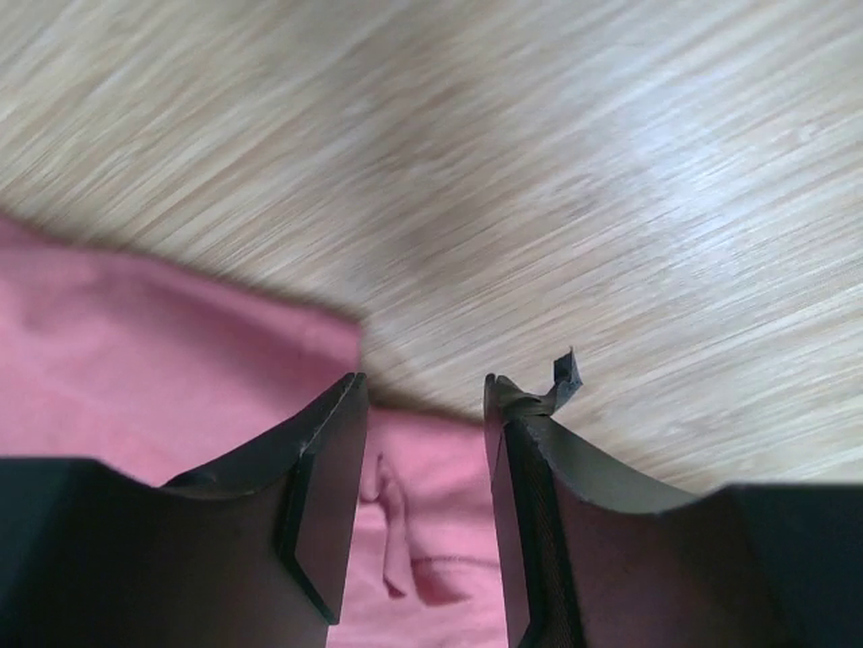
> How far is the pink cloth at (142, 365) from my fingertips? Tell me briefly.
The pink cloth at (142, 365) lies roughly 121 millimeters from the fingertips.
